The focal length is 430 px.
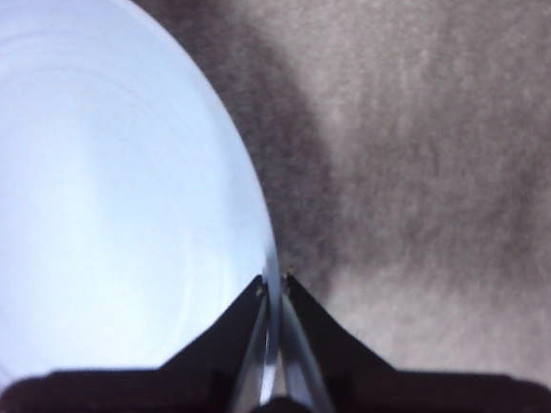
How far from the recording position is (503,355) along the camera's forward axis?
0.427 ft

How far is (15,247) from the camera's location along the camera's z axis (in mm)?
175

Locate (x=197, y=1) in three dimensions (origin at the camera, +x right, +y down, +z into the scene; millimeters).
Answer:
(-26, -68, 142)

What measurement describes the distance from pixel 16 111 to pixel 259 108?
0.096 meters

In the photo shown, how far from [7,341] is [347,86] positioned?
0.169 meters

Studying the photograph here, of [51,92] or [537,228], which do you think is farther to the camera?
[51,92]

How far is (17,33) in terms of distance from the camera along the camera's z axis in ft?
0.499

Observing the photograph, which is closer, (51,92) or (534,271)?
(534,271)

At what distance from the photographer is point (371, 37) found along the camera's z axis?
0.414ft

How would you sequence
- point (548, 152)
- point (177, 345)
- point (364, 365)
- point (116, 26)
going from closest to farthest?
point (364, 365) → point (548, 152) → point (116, 26) → point (177, 345)

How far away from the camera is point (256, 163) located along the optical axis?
0.146 meters

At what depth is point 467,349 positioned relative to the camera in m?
0.133

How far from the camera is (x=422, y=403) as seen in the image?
0.177 feet

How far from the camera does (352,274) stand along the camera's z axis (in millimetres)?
142

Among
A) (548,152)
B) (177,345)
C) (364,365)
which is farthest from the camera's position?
(177,345)

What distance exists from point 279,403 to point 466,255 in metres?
0.087

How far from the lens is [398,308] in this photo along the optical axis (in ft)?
0.454

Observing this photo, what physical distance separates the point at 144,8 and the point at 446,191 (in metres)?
0.117

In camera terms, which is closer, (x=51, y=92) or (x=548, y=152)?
(x=548, y=152)

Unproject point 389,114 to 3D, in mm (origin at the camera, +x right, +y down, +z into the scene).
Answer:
(34, -28, 128)

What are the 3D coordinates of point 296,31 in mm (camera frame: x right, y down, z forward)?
(6, -54, 133)
